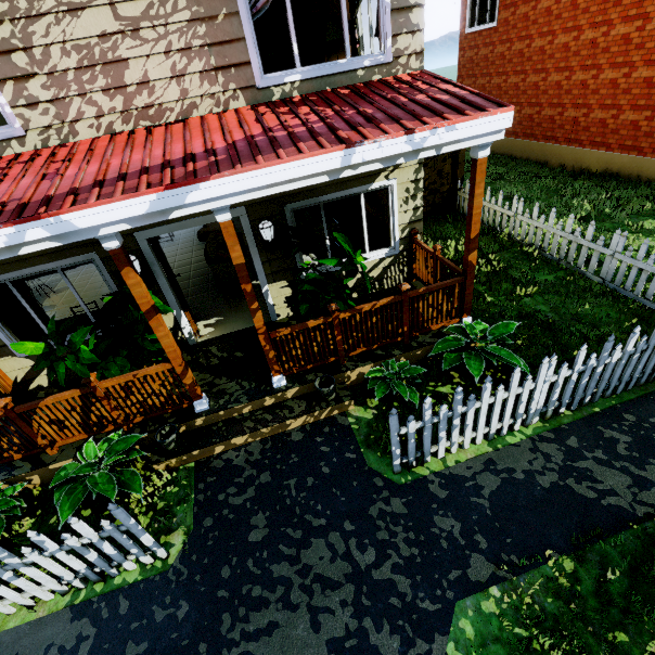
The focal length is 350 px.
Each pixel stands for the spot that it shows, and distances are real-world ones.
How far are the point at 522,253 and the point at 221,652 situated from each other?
8849 mm

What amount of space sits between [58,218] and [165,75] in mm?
2554

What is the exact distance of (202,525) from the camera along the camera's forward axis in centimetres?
426

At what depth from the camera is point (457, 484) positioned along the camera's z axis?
4.21 meters

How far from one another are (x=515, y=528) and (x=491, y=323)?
141 inches

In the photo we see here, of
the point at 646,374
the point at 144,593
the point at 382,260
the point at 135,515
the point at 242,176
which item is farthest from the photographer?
the point at 382,260

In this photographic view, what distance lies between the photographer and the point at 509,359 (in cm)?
485

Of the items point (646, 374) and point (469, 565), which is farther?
point (646, 374)

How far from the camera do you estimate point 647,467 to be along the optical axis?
4016 millimetres

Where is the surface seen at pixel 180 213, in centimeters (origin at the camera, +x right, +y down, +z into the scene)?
(-151, -118, 358)

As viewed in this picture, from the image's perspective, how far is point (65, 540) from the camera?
3.42m

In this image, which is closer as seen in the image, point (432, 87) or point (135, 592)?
point (135, 592)

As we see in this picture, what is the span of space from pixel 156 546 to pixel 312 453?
2077 mm

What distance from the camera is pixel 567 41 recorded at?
1107 centimetres

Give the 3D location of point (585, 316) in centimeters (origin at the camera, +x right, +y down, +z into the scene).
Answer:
(446, -20, 603)

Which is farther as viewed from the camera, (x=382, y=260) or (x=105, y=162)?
(x=382, y=260)

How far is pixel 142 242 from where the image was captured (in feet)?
17.8

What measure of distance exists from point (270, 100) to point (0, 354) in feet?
19.6

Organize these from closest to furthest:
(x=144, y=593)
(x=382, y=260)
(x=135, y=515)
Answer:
(x=144, y=593) < (x=135, y=515) < (x=382, y=260)

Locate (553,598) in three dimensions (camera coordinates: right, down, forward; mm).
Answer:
(2117, 2534, 3233)

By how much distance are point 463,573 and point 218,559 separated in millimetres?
2665

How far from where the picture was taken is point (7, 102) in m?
4.21

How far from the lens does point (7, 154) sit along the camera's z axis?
4.46 meters
